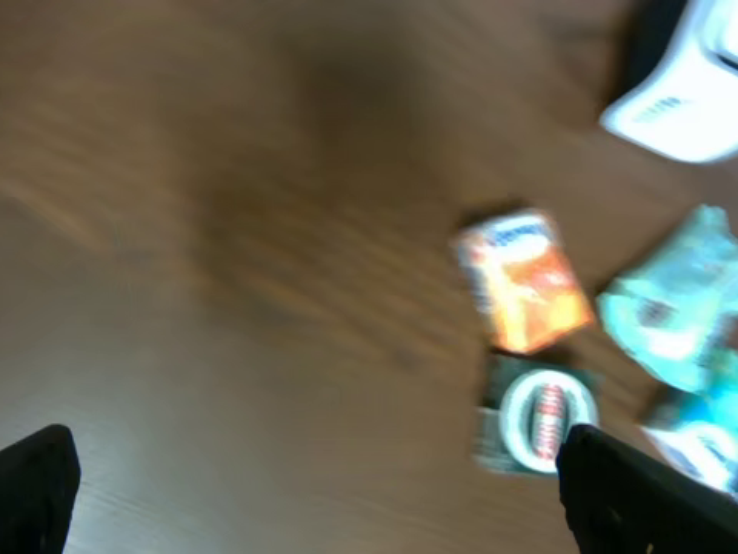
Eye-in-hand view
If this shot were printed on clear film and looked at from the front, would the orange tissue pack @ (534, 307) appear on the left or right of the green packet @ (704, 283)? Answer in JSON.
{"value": "left"}
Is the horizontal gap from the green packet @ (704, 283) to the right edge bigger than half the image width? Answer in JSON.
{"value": "no"}
